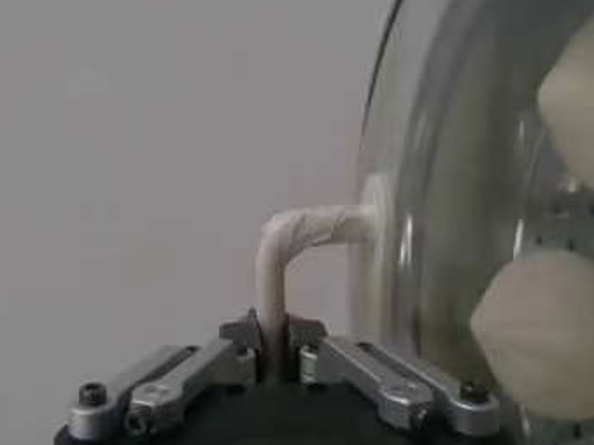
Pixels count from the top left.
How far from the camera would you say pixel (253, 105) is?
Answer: Roughly 49.3 cm from the viewpoint.
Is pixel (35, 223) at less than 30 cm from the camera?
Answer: No
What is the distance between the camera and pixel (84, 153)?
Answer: Somewhere near 47.3 cm.
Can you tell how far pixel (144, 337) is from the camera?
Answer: Its depth is about 49.3 cm.
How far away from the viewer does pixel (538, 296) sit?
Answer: Close to 26.2 cm.
